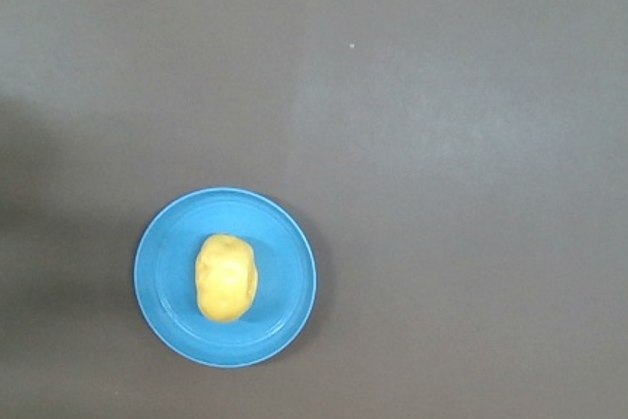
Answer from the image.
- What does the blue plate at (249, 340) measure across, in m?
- 0.198 m
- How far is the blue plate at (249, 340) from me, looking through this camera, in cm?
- 63.2 cm
